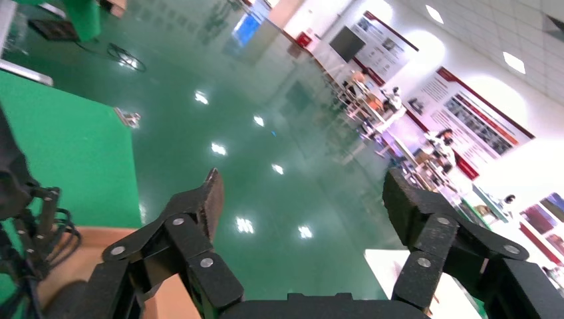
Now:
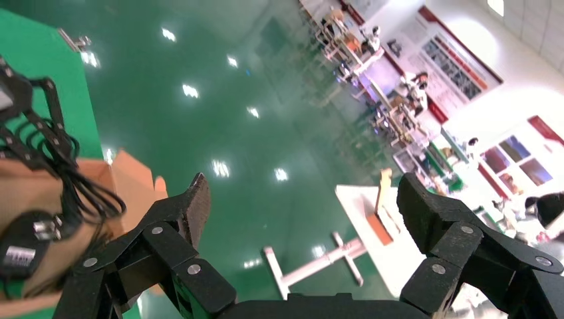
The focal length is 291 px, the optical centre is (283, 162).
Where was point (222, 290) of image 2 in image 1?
on the gripper
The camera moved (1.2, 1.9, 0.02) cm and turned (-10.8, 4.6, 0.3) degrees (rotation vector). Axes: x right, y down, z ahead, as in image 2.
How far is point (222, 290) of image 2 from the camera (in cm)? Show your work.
Match in image 1: it moves with the camera, so can't triangulate
Estimated depth ≈ 7.4 cm
